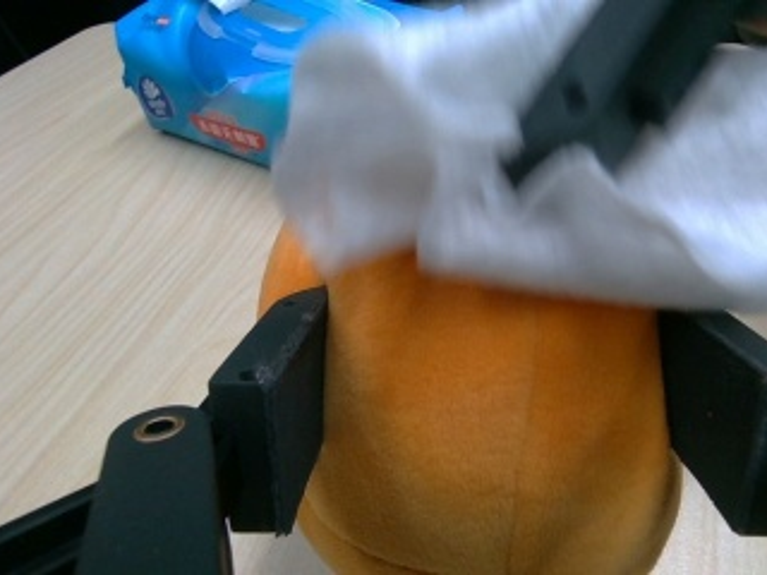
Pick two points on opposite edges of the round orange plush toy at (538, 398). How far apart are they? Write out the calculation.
Physical span: about 5.5 cm
Edges: (327, 398), (662, 398)
Span in the image = 662 - 327 = 335 px
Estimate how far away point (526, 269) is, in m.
0.075
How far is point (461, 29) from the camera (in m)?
0.065
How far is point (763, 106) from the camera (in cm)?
7.1
